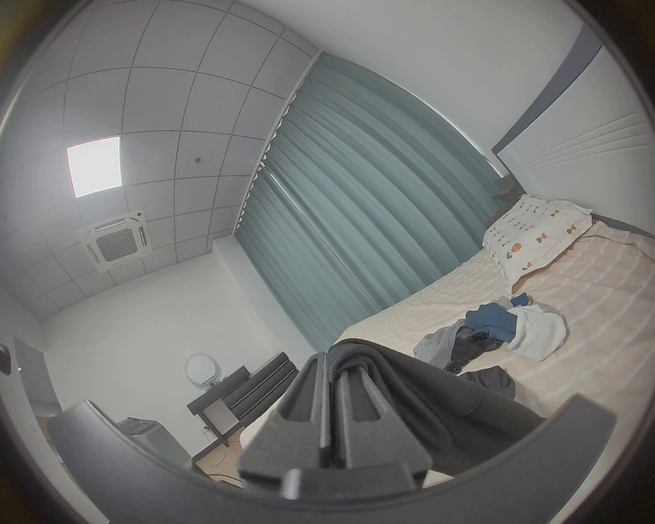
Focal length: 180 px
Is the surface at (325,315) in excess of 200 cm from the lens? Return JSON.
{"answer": true}
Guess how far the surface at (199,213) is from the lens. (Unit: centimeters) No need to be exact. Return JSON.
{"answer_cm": 227}
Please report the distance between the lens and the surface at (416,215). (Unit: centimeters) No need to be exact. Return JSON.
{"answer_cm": 143}
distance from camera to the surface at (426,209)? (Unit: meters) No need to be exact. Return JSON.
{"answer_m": 1.37}
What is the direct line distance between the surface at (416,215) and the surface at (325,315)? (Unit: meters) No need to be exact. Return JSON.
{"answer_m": 1.76}
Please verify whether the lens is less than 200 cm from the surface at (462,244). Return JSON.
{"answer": true}
